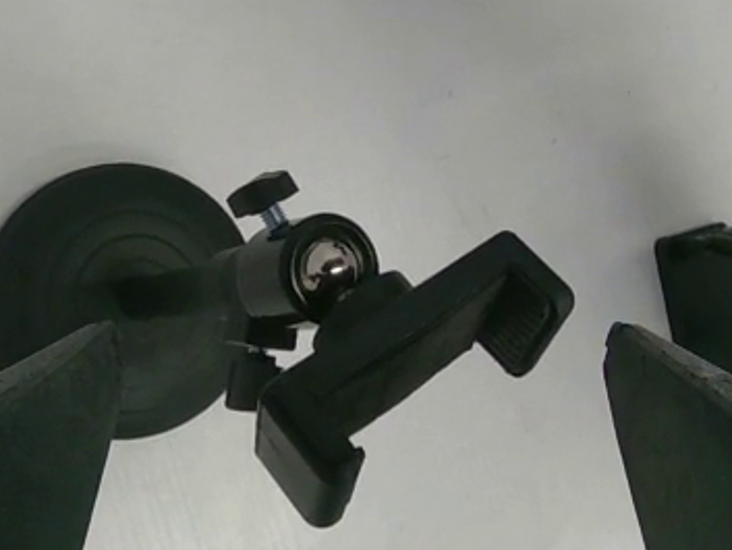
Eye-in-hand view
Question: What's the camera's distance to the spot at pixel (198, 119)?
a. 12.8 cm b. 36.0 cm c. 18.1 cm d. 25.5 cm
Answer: b

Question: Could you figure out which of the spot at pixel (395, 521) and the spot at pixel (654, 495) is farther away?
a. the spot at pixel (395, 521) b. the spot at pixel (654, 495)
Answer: a

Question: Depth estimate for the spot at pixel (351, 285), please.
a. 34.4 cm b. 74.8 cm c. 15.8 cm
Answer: c

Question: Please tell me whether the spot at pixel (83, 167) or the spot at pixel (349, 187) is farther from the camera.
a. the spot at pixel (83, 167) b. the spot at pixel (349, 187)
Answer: b

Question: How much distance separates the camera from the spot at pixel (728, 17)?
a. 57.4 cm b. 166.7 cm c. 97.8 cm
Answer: a

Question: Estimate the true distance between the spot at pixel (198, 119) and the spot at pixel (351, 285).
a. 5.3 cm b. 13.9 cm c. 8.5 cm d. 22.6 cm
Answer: d

